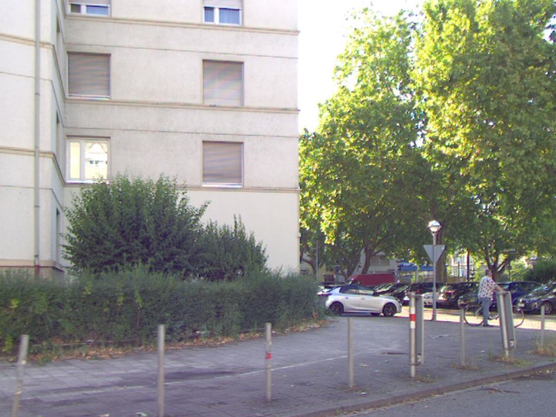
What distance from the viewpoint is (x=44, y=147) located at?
17472mm

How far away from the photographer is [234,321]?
14286 millimetres

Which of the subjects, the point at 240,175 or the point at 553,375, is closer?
the point at 553,375

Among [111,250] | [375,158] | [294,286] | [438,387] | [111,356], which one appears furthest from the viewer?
[375,158]

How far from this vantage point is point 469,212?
54.5m

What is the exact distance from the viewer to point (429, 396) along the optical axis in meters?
7.90

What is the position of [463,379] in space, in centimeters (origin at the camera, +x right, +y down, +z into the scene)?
(264, 237, 915)

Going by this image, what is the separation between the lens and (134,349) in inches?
442

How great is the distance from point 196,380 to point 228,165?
16.8 meters

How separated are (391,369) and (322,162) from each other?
3679 centimetres

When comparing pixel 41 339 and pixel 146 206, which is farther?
pixel 146 206

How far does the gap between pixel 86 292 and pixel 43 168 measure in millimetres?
7328

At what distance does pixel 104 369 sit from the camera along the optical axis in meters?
9.06

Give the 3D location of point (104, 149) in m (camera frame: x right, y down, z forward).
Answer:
(-6.52, -2.13, 23.37)

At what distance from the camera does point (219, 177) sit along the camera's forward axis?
24448 millimetres

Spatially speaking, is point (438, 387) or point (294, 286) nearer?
point (438, 387)

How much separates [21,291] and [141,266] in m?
4.25

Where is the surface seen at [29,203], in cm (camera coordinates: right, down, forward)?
(-698, -17, 1711)

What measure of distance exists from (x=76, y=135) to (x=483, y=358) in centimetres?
1725

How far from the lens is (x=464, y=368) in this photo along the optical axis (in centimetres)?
956

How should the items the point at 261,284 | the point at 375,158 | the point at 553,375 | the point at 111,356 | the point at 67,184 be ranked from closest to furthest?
the point at 553,375, the point at 111,356, the point at 261,284, the point at 67,184, the point at 375,158

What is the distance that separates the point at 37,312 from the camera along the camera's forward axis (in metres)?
10.5

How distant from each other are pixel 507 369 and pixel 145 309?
6696mm
